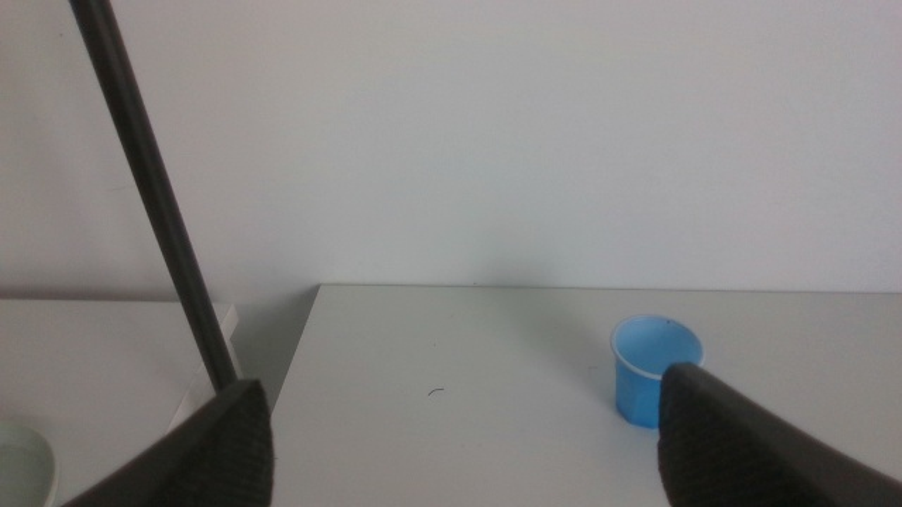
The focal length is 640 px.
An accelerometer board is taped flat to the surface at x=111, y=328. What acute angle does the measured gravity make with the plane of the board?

90°

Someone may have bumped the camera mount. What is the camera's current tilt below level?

35°

